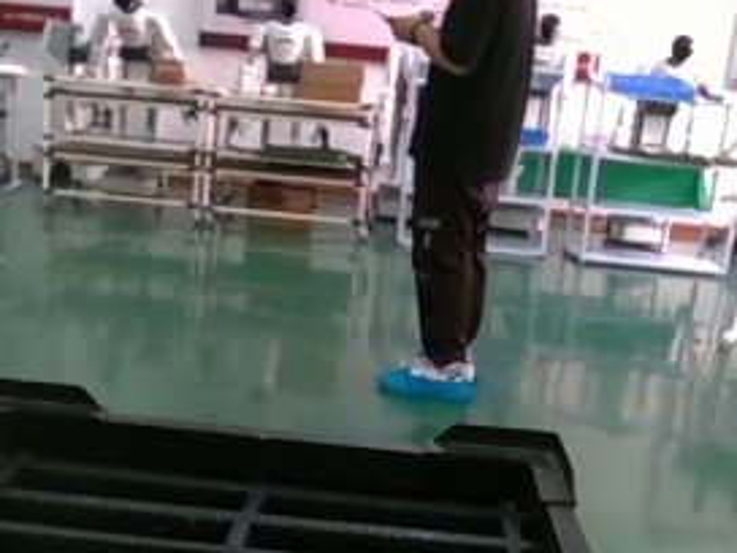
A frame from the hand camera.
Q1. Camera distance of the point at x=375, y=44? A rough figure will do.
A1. about 22 ft

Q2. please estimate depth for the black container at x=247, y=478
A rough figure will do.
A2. about 2 ft

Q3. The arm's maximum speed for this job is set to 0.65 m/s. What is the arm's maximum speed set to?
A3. 0.65 m/s

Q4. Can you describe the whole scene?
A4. A person in dark clothes stands on a shiny floor in a workshop-like room, with a black crate-like object in the foreground. Behind them are racks and work tables holding boxes, with several humanoid robots along the back wall.

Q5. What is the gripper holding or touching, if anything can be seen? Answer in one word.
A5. Nothing

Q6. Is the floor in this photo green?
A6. Yes, the floor is green.

